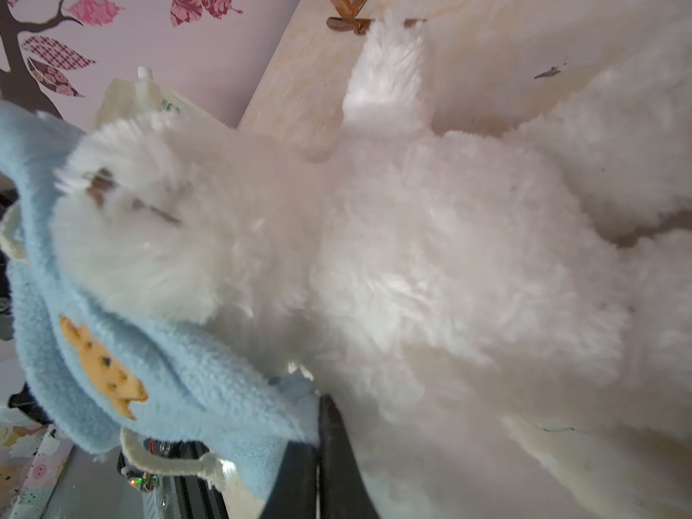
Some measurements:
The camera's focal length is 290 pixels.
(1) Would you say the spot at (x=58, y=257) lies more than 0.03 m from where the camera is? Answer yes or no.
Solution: yes
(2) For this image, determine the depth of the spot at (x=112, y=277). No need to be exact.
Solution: about 0.06 m
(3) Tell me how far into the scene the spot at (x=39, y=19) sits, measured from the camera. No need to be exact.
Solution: about 0.40 m
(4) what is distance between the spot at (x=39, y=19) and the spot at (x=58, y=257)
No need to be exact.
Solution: about 0.64 m
